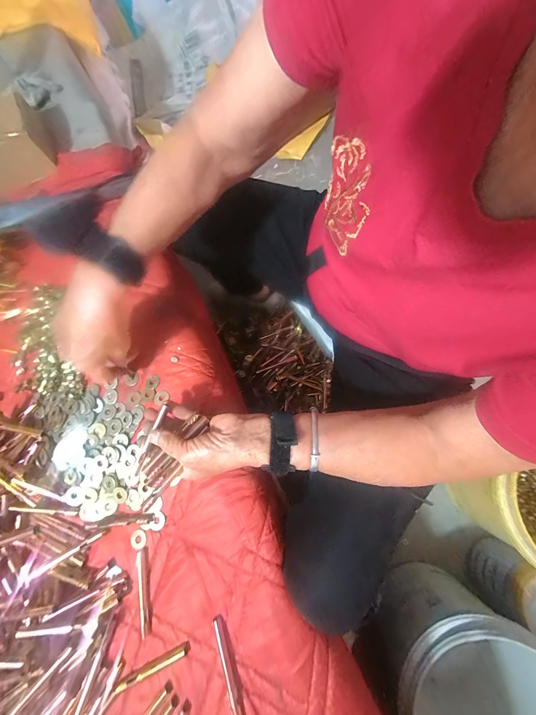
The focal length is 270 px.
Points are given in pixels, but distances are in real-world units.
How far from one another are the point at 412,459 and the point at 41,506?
1.525 feet

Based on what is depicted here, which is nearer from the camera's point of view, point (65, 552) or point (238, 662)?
point (238, 662)

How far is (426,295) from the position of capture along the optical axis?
0.238 meters

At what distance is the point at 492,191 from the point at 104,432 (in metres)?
0.473

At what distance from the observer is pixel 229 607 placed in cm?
31.2

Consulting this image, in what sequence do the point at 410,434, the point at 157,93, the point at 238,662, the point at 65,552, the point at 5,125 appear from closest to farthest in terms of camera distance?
1. the point at 410,434
2. the point at 238,662
3. the point at 65,552
4. the point at 5,125
5. the point at 157,93

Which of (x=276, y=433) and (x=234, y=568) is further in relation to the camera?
(x=234, y=568)

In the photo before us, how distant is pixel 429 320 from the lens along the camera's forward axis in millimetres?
248

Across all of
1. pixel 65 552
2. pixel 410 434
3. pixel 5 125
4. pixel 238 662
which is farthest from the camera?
pixel 5 125

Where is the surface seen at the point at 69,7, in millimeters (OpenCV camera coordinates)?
(-551, -973, 744)

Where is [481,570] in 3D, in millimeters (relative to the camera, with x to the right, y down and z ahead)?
(468, 466, 586)

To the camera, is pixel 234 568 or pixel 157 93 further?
pixel 157 93

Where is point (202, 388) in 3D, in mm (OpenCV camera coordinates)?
(-93, 44, 382)

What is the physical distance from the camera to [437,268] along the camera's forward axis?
0.696 feet

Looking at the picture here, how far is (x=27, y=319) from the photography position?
0.445m

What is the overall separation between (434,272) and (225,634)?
0.434 metres

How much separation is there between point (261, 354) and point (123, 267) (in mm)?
437

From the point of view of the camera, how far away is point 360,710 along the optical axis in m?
0.278

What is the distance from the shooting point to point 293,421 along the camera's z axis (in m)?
0.297

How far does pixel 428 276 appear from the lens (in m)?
0.223

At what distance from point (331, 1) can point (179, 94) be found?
1339 millimetres

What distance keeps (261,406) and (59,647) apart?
1.490ft

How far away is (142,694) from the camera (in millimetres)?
301
